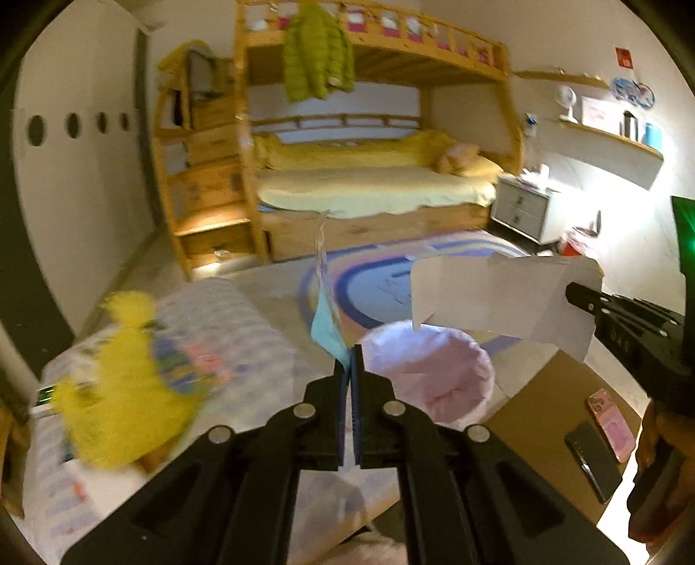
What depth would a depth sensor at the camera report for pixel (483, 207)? 1.60 m.
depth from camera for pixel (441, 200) Close to 1.47 m.
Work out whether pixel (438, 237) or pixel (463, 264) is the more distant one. Pixel (438, 237).
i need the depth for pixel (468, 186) It's roughly 1.51 m from the lens.
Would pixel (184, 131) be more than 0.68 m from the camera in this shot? yep
